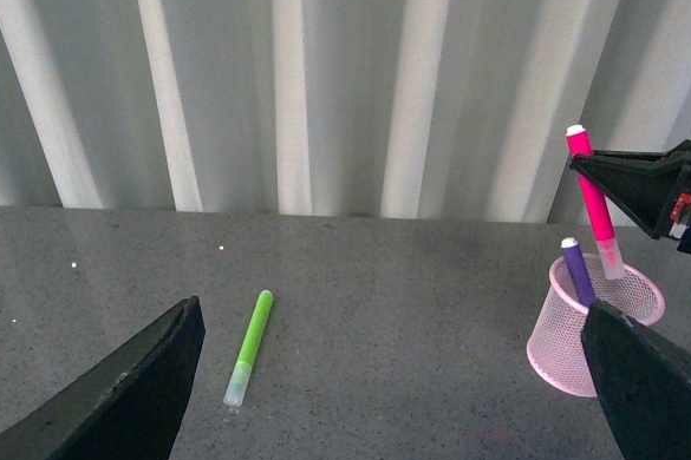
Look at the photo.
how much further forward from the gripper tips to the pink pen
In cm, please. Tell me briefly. It's 24.2 cm.
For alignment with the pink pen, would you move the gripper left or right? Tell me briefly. Right.
